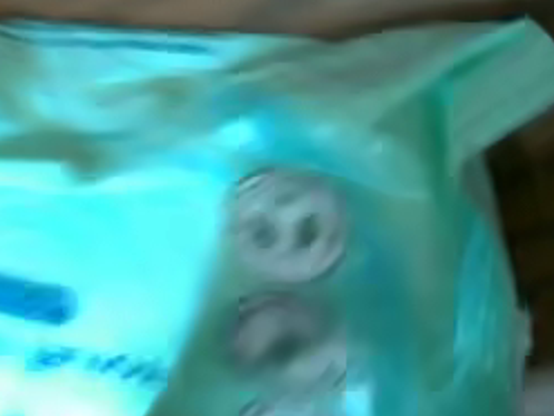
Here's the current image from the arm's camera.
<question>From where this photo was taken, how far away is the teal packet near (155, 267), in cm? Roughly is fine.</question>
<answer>Its depth is about 10 centimetres.</answer>
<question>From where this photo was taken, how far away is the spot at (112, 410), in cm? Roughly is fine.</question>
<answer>Its depth is about 10 centimetres.</answer>
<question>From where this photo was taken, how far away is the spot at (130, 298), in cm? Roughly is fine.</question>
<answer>Its depth is about 10 centimetres.</answer>
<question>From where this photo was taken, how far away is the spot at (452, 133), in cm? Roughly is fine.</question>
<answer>Its depth is about 8 centimetres.</answer>
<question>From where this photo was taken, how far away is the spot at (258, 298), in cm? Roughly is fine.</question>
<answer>Its depth is about 8 centimetres.</answer>
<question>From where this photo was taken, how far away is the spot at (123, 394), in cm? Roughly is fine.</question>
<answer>Its depth is about 10 centimetres.</answer>
